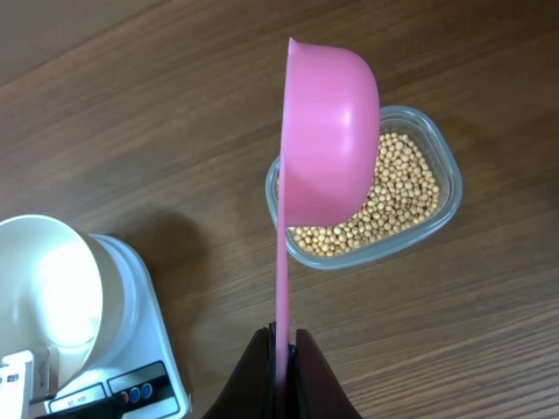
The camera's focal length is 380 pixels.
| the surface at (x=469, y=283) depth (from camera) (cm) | 35.8 |
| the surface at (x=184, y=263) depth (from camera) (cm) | 42.2 |
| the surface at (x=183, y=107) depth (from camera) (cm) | 45.9 |
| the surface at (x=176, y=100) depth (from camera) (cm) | 46.3 |
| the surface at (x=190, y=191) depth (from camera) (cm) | 43.7 |
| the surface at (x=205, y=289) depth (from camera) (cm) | 41.2 |
